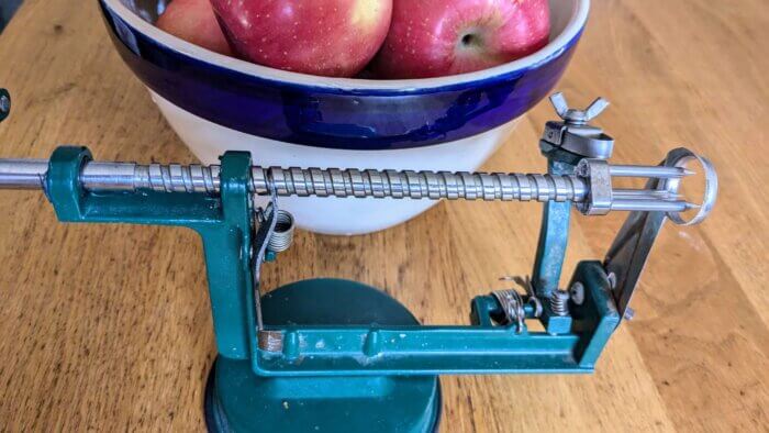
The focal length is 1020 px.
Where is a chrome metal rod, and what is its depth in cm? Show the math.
Position in the image: (648, 171)
Opposite edges: (609, 170), (693, 173)
Apparent size = sqrt((693 - 609)^2 + (173 - 170)^2) = 84 px
Actual size: about 3.1 cm
Distance from the camera = focal length * actual size / apparent size = 1020 * 3.1 / 84 = 37.6 cm
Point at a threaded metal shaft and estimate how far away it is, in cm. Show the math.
Position in the image: (420, 184)
Opposite edges: (252, 177), (584, 190)
Apparent size = sqrt((584 - 252)^2 + (190 - 177)^2) = 332 px
Actual size: about 11.8 cm
Distance from the camera = focal length * actual size / apparent size = 1020 * 11.8 / 332 = 36.3 cm
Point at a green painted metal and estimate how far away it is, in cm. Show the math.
Position in the image: (345, 336)
Opposite edges: (55, 209), (591, 367)
Apparent size = sqrt((591 - 55)^2 + (367 - 209)^2) = 559 px
Actual size: about 22.8 cm
Distance from the camera = focal length * actual size / apparent size = 1020 * 22.8 / 559 = 41.6 cm
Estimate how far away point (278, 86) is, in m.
0.38
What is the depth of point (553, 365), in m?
0.43
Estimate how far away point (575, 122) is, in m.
0.39
